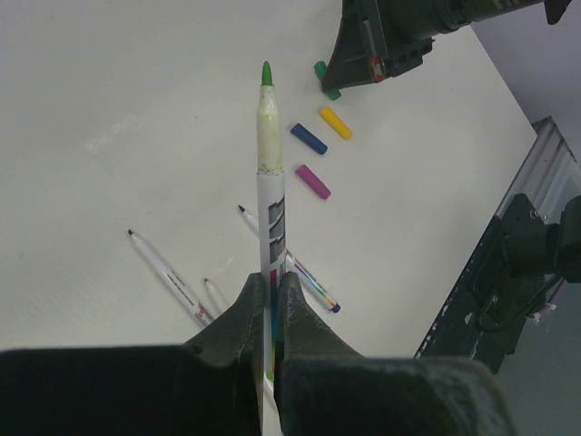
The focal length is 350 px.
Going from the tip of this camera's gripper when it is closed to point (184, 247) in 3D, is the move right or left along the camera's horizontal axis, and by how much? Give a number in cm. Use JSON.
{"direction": "left", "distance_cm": 8.0}

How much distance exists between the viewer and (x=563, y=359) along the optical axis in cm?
50.7

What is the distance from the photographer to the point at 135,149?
278mm

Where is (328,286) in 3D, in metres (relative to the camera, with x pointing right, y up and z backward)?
(0.032, -0.063, -0.341)

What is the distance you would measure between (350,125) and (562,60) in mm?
416

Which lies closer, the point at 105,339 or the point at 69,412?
the point at 69,412

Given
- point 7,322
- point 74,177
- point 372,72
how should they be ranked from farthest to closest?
point 372,72, point 74,177, point 7,322

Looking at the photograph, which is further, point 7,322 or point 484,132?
point 484,132

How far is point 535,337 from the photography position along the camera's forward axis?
0.48 meters

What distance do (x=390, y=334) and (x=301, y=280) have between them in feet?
0.40

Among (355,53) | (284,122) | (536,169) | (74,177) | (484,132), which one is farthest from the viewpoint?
(536,169)

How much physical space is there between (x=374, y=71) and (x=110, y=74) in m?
0.22

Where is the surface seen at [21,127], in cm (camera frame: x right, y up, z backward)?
(-19.1, 6.5, -24.3)

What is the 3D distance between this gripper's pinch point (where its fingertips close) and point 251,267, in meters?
0.16

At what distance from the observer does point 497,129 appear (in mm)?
543

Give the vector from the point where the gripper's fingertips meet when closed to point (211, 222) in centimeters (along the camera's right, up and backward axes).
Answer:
(-6.2, 2.3, -14.9)

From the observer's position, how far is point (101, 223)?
0.842 feet

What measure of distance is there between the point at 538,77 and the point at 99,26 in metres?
0.64

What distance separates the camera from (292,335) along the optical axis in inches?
3.29

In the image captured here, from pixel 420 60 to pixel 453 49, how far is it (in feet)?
0.85

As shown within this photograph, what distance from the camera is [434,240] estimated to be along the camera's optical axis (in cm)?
42.8

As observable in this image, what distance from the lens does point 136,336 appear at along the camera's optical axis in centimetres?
25.5

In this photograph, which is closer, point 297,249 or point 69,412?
point 69,412

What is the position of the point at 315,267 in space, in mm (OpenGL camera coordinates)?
(19, -44, -339)

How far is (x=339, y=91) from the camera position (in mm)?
387

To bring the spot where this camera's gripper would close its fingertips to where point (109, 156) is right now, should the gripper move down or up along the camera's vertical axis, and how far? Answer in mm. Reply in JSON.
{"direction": "up", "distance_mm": 74}

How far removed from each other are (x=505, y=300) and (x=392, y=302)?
7.39 inches
